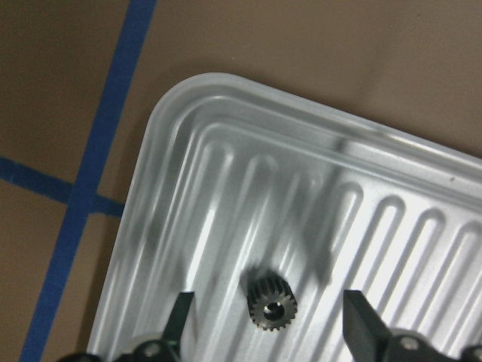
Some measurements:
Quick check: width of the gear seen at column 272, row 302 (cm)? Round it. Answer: 2 cm
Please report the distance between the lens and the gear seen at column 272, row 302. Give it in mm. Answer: 157 mm
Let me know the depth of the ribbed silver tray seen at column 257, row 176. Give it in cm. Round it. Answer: 15 cm
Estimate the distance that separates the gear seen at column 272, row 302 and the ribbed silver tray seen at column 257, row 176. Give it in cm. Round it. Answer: 6 cm
